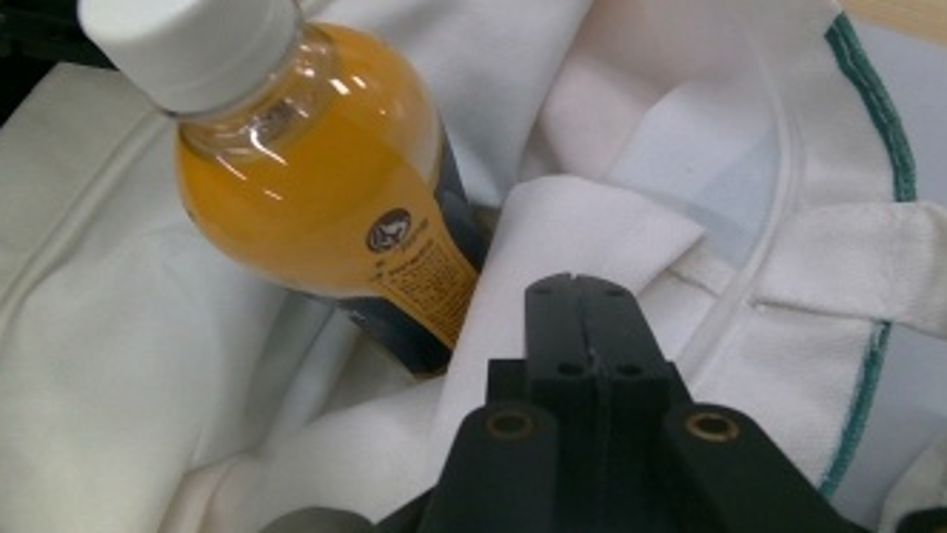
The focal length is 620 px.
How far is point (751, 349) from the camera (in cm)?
13.6
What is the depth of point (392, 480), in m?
0.18
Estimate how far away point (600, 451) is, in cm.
8.0
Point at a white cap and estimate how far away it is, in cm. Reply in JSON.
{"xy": [183, 9], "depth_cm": 9.7}
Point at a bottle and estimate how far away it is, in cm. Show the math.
Location: (320, 180)
Edges: (218, 244), (359, 33)
Apparent span = √((359 − 218)² + (244 − 33)²) = 254 px
Real span ≈ 5.3 cm
Depth = focal length × real span ÷ apparent span = 620 × 5.3 ÷ 254 = 12.9 cm
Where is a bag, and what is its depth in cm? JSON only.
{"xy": [155, 400], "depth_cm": 21.0}
